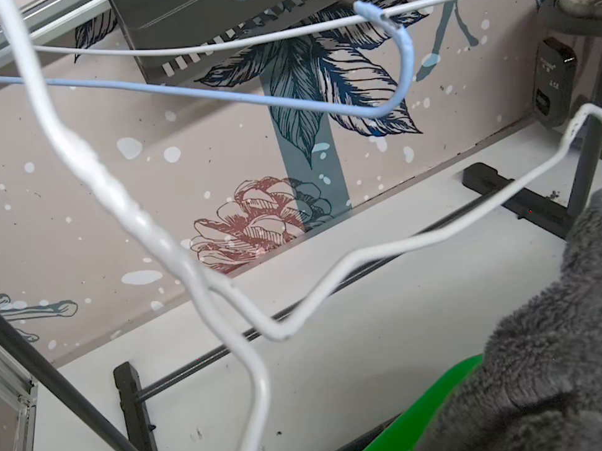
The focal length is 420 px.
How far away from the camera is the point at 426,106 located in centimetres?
74.1

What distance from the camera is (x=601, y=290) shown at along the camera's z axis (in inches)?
7.38

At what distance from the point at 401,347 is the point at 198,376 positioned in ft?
0.841

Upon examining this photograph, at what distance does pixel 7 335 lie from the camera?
0.923ft

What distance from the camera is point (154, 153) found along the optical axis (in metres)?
0.571

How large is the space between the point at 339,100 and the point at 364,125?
0.063 m

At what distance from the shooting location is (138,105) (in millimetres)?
532

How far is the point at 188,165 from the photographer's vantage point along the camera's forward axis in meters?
0.601

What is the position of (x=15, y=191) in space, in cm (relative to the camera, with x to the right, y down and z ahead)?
(-38.5, -4.5, 49.9)

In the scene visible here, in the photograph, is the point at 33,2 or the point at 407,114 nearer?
the point at 33,2

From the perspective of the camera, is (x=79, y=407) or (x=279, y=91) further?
(x=279, y=91)

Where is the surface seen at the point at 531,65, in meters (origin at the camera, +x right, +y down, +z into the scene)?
(0.347, -0.232, 0.790)

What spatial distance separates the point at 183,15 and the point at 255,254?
1.393ft

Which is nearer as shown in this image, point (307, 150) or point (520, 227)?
point (520, 227)

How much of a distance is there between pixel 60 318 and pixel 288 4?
541 millimetres

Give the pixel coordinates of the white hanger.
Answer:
(125,205)

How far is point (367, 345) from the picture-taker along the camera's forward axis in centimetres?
52.7

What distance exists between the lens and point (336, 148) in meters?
0.703
